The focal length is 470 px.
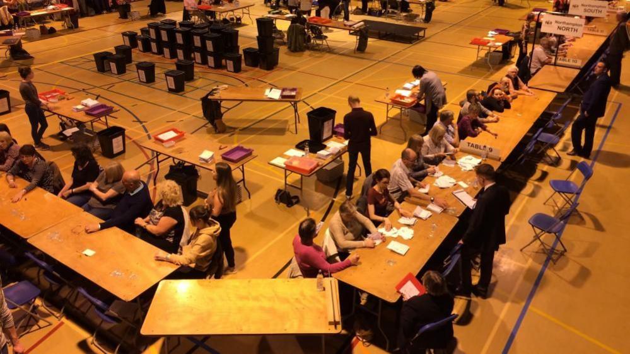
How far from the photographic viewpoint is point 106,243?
5.19 metres

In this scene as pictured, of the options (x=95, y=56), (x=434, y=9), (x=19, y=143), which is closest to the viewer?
(x=19, y=143)

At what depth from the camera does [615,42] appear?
1116cm

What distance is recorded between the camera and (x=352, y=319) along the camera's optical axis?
5.30 meters

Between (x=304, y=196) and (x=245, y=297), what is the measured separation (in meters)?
3.47

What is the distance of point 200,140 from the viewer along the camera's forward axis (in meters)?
7.88

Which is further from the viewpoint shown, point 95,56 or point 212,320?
point 95,56

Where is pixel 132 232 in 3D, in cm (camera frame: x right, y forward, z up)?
(-224, 580, -68)

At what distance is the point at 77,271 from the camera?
4.74m

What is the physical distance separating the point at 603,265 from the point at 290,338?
431 centimetres

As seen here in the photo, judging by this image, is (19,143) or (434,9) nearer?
(19,143)

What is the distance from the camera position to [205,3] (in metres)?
17.7

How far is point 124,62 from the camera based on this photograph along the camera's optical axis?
1334cm

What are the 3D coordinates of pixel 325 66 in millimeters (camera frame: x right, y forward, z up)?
(317, 13969, 3272)

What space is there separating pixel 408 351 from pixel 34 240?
4.16 meters

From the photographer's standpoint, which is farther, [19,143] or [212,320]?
[19,143]

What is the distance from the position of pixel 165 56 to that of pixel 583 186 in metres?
12.1

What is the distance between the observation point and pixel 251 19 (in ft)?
63.3

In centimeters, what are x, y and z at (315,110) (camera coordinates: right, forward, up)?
(1, 849, 120)

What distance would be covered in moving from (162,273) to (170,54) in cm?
1121

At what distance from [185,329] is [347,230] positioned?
2.08 meters

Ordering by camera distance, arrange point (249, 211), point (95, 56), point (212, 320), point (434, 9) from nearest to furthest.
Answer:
point (212, 320), point (249, 211), point (95, 56), point (434, 9)

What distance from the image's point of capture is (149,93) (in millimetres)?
11938
